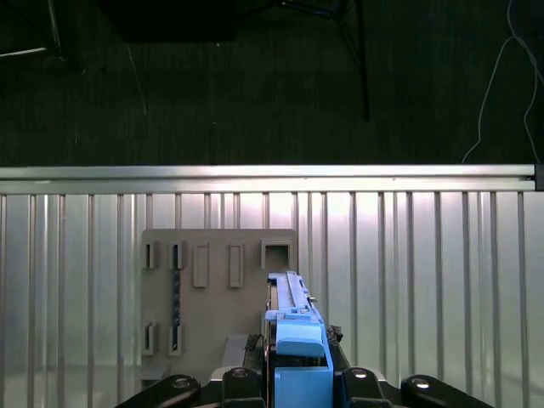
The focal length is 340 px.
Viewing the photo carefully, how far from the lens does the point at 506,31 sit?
4.305ft

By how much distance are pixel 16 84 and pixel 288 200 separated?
135.2 cm

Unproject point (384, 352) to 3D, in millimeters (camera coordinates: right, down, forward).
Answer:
(154, 198, 457)

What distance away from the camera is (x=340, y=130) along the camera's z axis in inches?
50.07

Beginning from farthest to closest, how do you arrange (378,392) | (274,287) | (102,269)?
1. (102,269)
2. (274,287)
3. (378,392)

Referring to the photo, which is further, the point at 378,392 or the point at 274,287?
the point at 274,287

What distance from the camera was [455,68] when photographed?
129.8 centimetres

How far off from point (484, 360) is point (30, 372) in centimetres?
61.7

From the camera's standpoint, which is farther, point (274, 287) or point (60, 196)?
point (60, 196)

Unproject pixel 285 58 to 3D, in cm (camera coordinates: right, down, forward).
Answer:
(4.9, -56.9, 127.5)

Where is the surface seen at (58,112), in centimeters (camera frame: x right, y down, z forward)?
(-81.0, -36.0, 126.0)

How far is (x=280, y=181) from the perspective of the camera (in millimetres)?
461

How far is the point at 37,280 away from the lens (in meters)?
0.449

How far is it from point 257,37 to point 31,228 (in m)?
1.099

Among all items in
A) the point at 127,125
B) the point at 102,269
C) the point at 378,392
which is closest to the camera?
the point at 378,392

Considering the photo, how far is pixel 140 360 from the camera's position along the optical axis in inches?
17.31

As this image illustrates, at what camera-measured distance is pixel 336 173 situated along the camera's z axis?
462 mm

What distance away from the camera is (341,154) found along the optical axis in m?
1.269

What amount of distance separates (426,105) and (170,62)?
992 mm

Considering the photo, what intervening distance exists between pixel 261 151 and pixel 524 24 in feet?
3.792

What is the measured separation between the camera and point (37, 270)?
0.449 meters

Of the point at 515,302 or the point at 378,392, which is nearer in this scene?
the point at 378,392

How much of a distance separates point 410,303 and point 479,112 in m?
1.153
